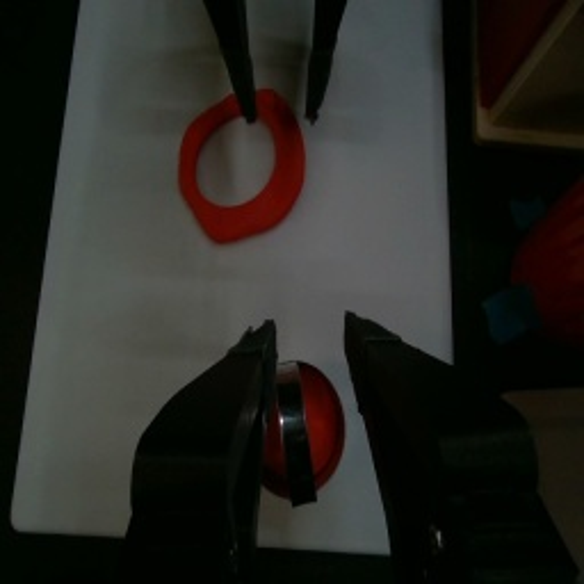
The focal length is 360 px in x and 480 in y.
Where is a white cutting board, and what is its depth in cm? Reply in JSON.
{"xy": [138, 302], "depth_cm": 23.4}
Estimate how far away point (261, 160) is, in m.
0.248
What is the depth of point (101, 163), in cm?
24.8
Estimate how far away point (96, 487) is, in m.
0.217
